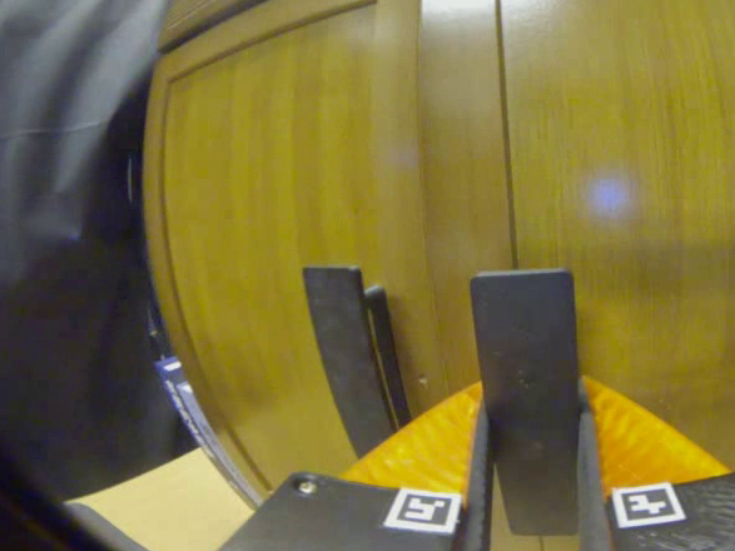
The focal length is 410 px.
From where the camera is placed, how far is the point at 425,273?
17.3 cm

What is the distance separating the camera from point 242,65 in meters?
0.220

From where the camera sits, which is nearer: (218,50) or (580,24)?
(580,24)

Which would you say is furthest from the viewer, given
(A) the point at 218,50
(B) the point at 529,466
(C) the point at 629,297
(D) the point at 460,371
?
(A) the point at 218,50

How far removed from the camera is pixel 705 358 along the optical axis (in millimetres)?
120

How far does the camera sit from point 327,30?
18.2 centimetres

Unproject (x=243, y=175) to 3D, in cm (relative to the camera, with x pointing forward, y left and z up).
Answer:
(23.2, 7.9, 6.2)

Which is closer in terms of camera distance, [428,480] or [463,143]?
[428,480]

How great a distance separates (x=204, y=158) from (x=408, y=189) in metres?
0.165

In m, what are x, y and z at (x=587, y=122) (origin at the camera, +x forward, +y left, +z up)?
(0.122, -0.078, 0.065)

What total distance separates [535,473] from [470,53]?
178 mm

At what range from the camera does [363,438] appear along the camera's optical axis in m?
0.184

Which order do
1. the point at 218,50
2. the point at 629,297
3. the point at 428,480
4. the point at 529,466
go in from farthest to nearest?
the point at 218,50 → the point at 629,297 → the point at 529,466 → the point at 428,480

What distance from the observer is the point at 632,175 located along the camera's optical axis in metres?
0.119

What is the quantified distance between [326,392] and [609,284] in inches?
7.00

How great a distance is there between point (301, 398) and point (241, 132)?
0.617ft

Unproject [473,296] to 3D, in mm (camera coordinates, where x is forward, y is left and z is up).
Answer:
(111, -30, -7)

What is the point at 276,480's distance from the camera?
0.343 metres

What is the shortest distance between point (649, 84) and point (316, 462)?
337 mm

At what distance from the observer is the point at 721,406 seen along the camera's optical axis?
120mm

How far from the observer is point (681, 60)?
0.312ft

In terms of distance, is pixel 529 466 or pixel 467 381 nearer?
pixel 529 466

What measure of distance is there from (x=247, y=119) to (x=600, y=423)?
0.798 ft
